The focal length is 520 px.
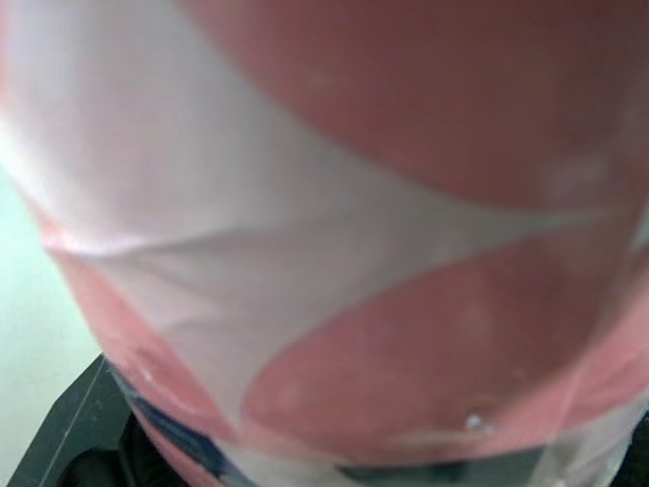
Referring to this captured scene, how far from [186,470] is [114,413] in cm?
1.2

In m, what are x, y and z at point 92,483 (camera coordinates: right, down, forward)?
(-0.029, 0.030, 0.063)

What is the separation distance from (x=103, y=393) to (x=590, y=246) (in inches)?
2.47

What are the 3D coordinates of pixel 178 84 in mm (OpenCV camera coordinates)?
(-13, -14, 45)

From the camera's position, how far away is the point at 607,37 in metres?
0.043

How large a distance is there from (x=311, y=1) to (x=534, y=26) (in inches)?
0.73

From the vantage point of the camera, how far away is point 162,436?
6.2 centimetres

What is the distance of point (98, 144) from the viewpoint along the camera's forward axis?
49mm

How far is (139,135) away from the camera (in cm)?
4.7

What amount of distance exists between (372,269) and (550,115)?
0.021 metres

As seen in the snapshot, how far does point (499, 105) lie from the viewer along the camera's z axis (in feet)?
0.141

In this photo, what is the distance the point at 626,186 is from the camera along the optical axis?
49 mm

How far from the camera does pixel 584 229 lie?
0.159 ft

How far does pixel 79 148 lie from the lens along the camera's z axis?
0.050 meters

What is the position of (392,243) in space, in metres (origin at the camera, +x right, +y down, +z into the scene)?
(0.006, 0.000, 0.046)

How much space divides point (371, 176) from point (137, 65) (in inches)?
0.88

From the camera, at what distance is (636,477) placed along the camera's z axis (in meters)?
0.064
